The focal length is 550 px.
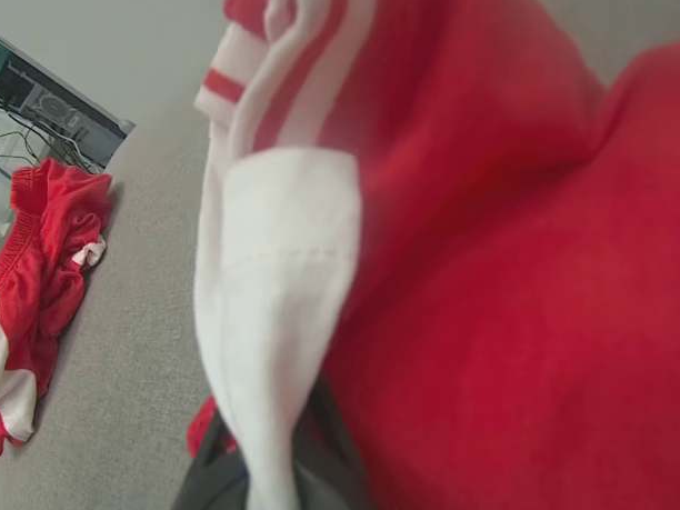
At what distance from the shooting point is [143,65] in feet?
3.12

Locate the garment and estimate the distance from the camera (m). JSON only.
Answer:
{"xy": [671, 311], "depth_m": 0.108}

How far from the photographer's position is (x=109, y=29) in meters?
0.89

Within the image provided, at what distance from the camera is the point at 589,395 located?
110 mm

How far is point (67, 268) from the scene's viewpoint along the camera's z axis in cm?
38.5

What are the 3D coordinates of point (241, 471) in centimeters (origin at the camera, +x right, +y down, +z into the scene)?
(-1.3, 2.9, 7.0)

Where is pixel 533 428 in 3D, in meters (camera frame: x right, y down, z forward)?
(0.039, 0.035, 0.113)

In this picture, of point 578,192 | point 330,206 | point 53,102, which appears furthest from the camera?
point 53,102

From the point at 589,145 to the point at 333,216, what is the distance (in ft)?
0.27

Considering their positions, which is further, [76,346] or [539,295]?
[76,346]

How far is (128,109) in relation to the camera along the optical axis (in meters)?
1.09

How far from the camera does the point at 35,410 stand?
13.89 inches

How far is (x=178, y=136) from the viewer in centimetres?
40.3

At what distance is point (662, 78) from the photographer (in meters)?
0.14

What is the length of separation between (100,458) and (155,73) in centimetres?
84.4

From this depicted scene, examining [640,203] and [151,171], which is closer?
[640,203]

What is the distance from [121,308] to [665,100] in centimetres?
27.9

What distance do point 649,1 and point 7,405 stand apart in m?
0.38
